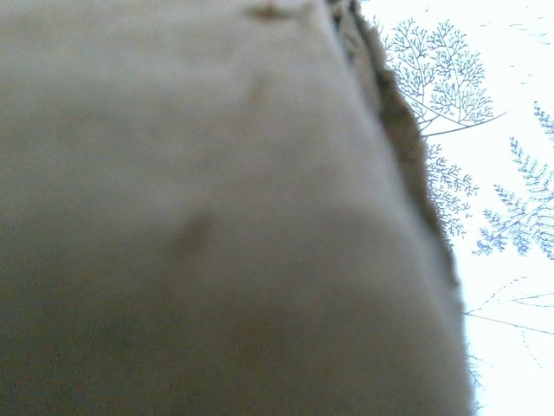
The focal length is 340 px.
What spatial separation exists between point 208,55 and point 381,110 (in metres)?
0.08

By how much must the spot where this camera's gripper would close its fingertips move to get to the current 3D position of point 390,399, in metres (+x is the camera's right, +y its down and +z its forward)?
(0.018, -0.002, -0.035)

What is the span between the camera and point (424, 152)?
14.2 cm

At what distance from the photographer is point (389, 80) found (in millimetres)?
141

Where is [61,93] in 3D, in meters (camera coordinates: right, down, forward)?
(-0.088, -0.046, 0.135)

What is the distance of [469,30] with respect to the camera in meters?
0.14

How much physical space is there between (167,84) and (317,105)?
0.204 ft

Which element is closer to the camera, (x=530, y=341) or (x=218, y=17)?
(x=218, y=17)

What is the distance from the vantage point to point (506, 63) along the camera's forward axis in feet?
0.47

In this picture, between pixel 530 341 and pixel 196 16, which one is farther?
pixel 530 341

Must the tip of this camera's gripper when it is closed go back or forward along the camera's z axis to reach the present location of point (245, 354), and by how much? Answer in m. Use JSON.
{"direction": "back", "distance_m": 0.018}

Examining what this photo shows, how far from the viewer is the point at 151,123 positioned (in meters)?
0.14

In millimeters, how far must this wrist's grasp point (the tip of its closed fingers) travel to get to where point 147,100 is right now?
106

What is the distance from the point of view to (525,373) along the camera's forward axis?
0.16m

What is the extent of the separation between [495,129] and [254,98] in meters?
0.10

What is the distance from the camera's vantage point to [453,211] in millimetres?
149

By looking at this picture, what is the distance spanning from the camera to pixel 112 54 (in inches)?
5.38

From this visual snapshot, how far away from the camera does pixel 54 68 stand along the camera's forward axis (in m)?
0.14

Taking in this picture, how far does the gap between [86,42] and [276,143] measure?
88 mm

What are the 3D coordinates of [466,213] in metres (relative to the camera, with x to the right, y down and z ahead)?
(0.083, 0.003, 0.149)

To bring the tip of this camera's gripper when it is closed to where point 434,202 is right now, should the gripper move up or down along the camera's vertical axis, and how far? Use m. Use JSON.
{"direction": "up", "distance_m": 0.038}

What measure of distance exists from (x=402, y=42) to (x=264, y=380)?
13.8 centimetres

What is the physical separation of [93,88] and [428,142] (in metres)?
0.14

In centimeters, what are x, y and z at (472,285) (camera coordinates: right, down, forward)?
(8.8, 3.6, 15.3)
